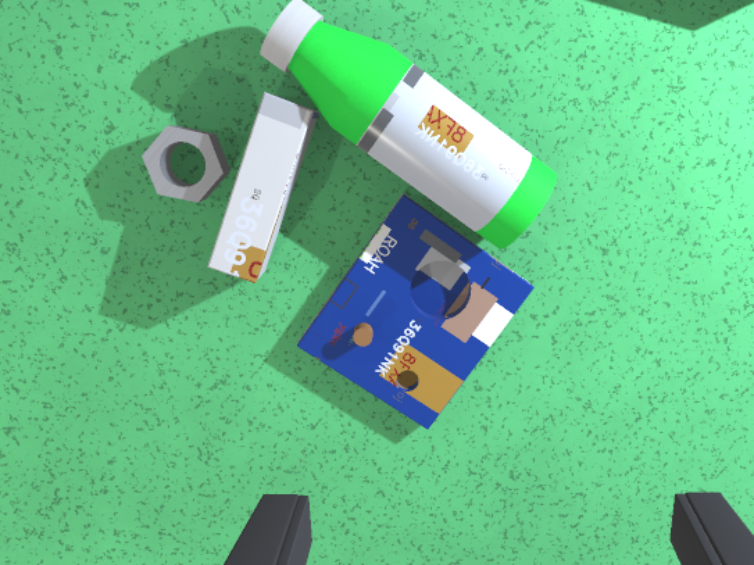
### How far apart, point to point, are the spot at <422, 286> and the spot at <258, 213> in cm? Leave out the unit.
9.2

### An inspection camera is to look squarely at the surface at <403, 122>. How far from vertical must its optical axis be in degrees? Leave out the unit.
5

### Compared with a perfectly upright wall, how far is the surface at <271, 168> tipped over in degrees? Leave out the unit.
90

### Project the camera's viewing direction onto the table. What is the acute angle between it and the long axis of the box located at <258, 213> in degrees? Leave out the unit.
18

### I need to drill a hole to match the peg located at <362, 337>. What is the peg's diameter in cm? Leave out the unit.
0.9

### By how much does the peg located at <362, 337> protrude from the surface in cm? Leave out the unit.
1.0

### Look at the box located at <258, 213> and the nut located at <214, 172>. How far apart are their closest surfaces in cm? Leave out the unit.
0.9

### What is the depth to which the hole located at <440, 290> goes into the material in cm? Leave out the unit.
0.9

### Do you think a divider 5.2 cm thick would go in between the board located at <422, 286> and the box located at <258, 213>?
nope

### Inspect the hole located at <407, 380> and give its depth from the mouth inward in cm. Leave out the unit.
0.7

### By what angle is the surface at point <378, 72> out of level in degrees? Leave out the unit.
23

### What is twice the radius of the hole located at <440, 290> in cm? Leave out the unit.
3.1

